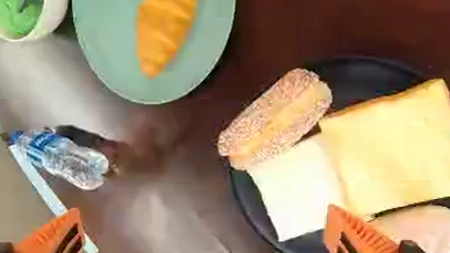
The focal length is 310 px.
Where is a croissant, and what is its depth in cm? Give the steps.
Location: (167, 21)
Endpoints: (137, 5), (188, 28)
Size in the image = √((188 - 137)² + (28 - 5)²) = 56 px
Actual size ≈ 6.8 cm
Distance from the camera = focal length × actual size / size in the image = 310 × 6.8 / 56 = 37.6 cm
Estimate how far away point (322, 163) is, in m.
0.343
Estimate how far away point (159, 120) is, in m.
0.452
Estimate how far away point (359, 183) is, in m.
0.317
